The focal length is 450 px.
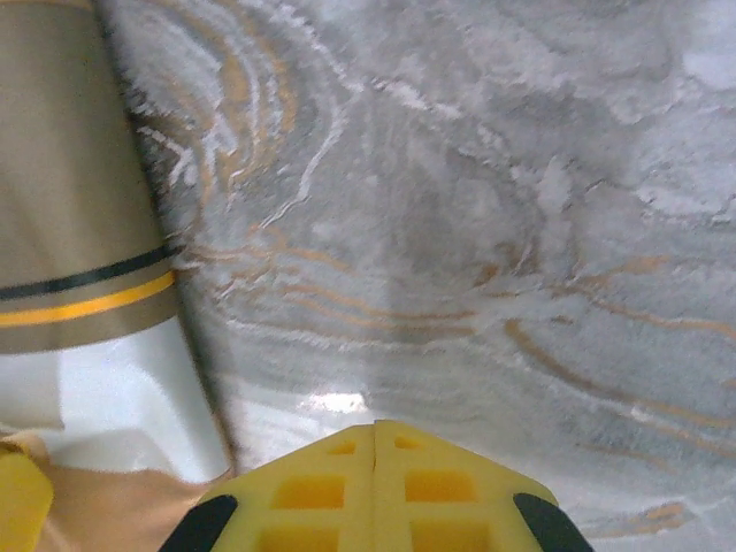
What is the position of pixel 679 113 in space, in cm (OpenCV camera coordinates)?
(5.0, -2.6, 7.2)

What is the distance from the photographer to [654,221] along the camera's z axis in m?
0.076

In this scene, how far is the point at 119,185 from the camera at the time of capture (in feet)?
0.312

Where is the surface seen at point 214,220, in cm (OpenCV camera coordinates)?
(-3.5, -1.3, 10.2)

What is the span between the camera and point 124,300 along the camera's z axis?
0.314 ft

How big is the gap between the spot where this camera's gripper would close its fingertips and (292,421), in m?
0.026

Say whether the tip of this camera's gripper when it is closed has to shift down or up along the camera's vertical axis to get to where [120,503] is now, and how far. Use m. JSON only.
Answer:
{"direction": "down", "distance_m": 0.028}

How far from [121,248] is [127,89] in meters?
0.037

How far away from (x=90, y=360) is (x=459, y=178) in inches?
3.56

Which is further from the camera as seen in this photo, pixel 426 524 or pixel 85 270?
pixel 85 270

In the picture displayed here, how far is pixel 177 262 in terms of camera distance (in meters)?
0.108

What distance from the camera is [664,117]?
73mm

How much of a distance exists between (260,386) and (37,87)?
78 millimetres

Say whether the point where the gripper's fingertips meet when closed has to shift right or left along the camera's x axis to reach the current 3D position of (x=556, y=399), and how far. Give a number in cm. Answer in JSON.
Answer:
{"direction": "right", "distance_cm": 3.6}

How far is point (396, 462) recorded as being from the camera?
7.3 centimetres

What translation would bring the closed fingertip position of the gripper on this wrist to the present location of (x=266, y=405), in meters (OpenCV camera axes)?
(-0.027, -0.004, 0.018)

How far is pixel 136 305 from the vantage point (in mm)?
97

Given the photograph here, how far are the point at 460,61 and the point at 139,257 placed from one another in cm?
7.7

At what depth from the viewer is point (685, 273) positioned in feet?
0.253

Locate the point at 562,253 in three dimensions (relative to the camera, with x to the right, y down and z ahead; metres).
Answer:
(0.035, -0.004, 0.082)

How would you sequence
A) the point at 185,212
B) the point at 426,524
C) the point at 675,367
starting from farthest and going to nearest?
1. the point at 185,212
2. the point at 675,367
3. the point at 426,524

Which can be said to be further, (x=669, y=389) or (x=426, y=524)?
(x=669, y=389)

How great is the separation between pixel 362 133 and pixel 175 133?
0.044 m

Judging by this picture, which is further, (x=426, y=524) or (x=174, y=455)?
(x=174, y=455)

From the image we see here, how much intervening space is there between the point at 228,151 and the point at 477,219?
0.180 ft

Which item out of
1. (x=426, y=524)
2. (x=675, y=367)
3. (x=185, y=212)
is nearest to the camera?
(x=426, y=524)

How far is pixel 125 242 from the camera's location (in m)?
0.096
